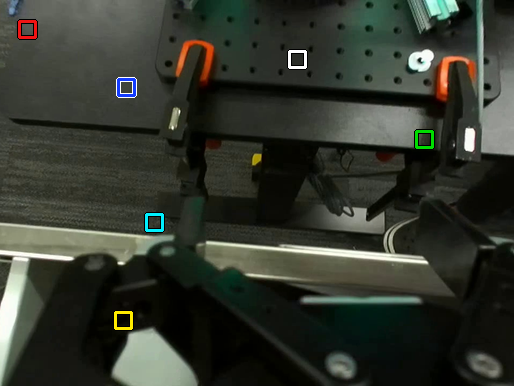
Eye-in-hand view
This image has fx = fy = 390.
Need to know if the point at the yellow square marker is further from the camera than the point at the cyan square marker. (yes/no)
no
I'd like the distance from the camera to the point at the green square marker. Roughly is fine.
36 cm
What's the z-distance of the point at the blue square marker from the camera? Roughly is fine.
37 cm
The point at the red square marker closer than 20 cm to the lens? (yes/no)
no
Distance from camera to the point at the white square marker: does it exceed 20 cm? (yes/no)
yes
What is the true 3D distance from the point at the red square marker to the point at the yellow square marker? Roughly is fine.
39 cm
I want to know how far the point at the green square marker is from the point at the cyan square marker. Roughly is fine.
94 cm
